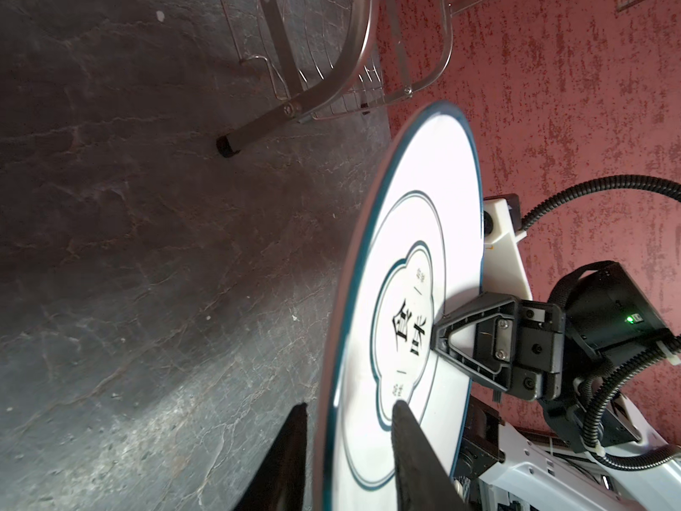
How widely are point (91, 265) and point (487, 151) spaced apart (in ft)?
2.079

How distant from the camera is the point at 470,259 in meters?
0.210

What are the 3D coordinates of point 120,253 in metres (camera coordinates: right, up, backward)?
(-0.129, 0.001, -0.173)

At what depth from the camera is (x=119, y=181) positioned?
6.92 inches

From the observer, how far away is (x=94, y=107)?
0.554 ft

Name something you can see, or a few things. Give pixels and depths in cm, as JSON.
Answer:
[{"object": "plate", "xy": [426, 199], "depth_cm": 14.4}]

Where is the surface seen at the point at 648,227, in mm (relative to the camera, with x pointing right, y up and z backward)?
(536, 46, -480)

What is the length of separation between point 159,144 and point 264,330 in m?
0.156

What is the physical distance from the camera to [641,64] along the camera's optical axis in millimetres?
439

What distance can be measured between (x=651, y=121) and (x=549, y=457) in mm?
515

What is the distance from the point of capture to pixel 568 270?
1.808 feet

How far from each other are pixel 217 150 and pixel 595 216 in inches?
24.96

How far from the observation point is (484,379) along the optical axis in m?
0.196

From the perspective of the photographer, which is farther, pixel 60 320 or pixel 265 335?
pixel 265 335

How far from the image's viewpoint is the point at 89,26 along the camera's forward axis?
0.170 meters

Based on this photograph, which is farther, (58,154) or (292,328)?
(292,328)

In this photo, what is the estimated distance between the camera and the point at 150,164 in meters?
0.192

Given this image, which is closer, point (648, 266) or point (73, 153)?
point (73, 153)
